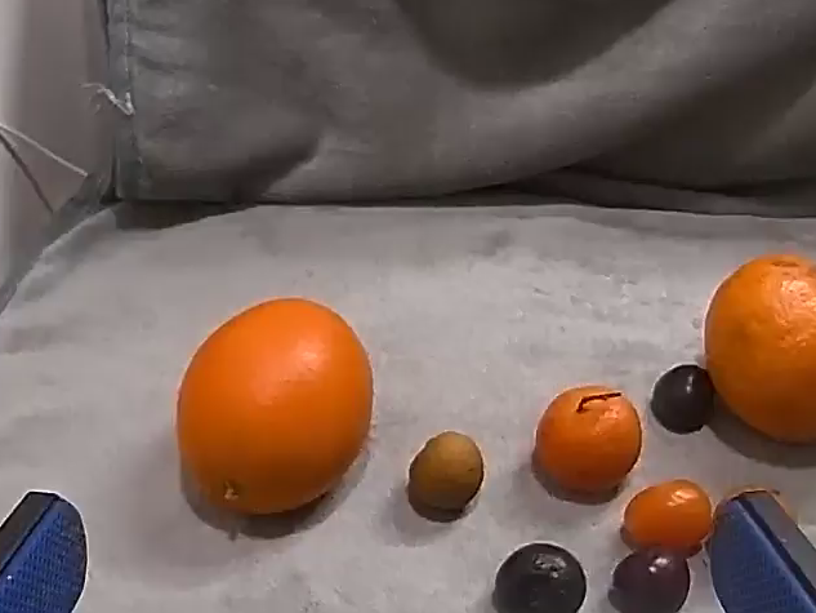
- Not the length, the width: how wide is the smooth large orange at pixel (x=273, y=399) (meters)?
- approx. 0.062 meters
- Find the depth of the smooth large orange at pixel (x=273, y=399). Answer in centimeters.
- approx. 23.6 centimeters
